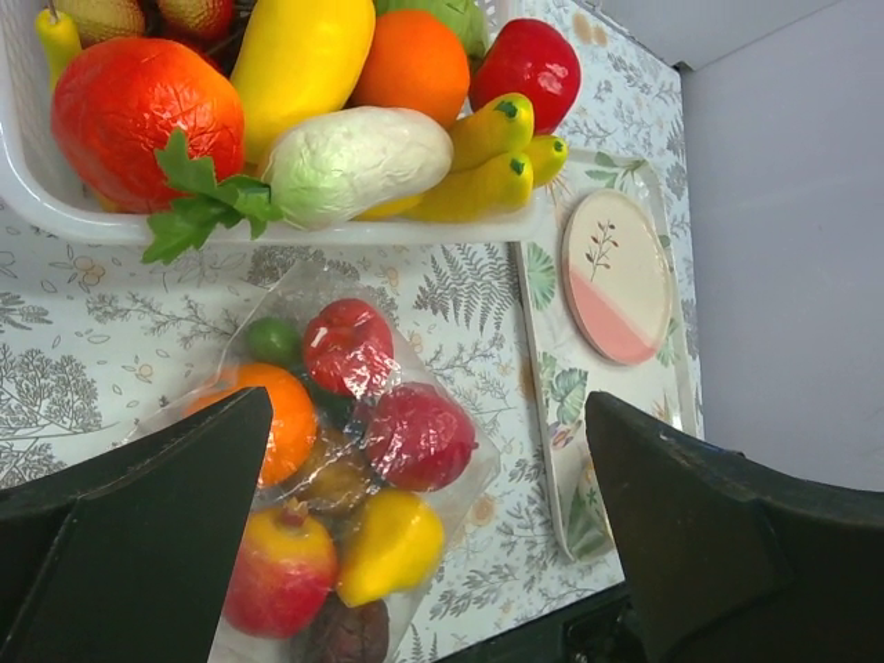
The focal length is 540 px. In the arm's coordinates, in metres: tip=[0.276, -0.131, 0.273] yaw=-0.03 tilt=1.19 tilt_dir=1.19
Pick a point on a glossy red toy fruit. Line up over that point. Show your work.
Glossy red toy fruit: at (532, 61)
Spot straight below the gripper: (169, 417)
Error right in the image ≈ 0.155 m
Error up in the image ≈ 0.229 m
Image right, in the arm's axes = (cos(yaw), sin(yaw)) = (cos(-0.03), sin(-0.03)) = (1.000, -0.030)
Image up, in the arm's axes = (-sin(yaw), cos(yaw)) = (0.030, 1.000)
Move = error right × image right + error up × image up = 0.155 × (1.000, -0.030) + 0.229 × (0.030, 1.000) = (0.162, 0.224) m
New position = tip + move = (0.276, -0.131) + (0.162, 0.224) = (0.438, 0.093) m
Length of the move = √(0.162² + 0.224²) = 0.276 m
Lined up to begin with (within 0.02 m)? 0.276 ≥ 0.02, so no
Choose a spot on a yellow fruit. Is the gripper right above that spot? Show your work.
Yellow fruit: at (499, 127)
Spot straight below the gripper: (169, 417)
Error right in the image ≈ 0.105 m
Error up in the image ≈ 0.154 m
Image right, in the arm's axes = (cos(yaw), sin(yaw)) = (cos(-0.03), sin(-0.03)) = (1.000, -0.030)
Image up, in the arm's axes = (-sin(yaw), cos(yaw)) = (0.030, 1.000)
Move = error right × image right + error up × image up = 0.105 × (1.000, -0.030) + 0.154 × (0.030, 1.000) = (0.110, 0.151) m
New position = tip + move = (0.276, -0.131) + (0.110, 0.151) = (0.386, 0.020) m
Length of the move = √(0.110² + 0.151²) = 0.187 m
Lined up (within 0.02 m)? 0.187 ≥ 0.02, so no
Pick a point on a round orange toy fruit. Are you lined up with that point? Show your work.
Round orange toy fruit: at (130, 90)
Spot straight below the gripper: (169, 417)
Error right in the image ≈ -0.065 m
Error up in the image ≈ 0.118 m
Image right, in the arm's axes = (cos(yaw), sin(yaw)) = (cos(-0.03), sin(-0.03)) = (1.000, -0.030)
Image up, in the arm's axes = (-sin(yaw), cos(yaw)) = (0.030, 1.000)
Move = error right × image right + error up × image up = -0.065 × (1.000, -0.030) + 0.118 × (0.030, 1.000) = (-0.061, 0.120) m
New position = tip + move = (0.276, -0.131) + (-0.061, 0.120) = (0.215, -0.011) m
Length of the move = √((-0.061)² + 0.120²) = 0.135 m
Lined up (within 0.02 m)? 0.135 ≥ 0.02, so no
